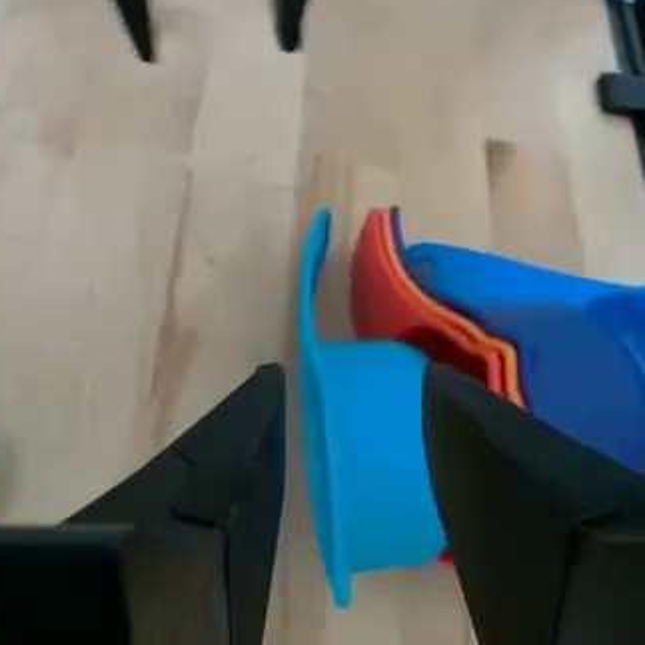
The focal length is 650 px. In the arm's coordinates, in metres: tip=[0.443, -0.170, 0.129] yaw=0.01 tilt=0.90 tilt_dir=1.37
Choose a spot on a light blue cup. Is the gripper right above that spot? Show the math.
Light blue cup: at (366, 456)
Spot straight below the gripper: (235, 532)
Error right in the picture ≈ 0.023 m
Error up in the picture ≈ 0.010 m
Picture right, in the arm's axes = (cos(yaw), sin(yaw)) = (cos(0.01), sin(0.01)) = (1.000, 0.010)
Picture up, in the arm's axes = (-sin(yaw), cos(yaw)) = (-0.010, 1.000)
Move = error right · picture right + error up · picture up = 0.023 · (1.000, 0.010) + 0.010 · (-0.010, 1.000) = (0.023, 0.010) m
New position = tip + move = (0.443, -0.170) + (0.023, 0.010) = (0.466, -0.160) m
Length of the move = √(0.023² + 0.010²) = 0.025 m
Lined up (within 0.02 m)? 0.025 ≥ 0.02, so no
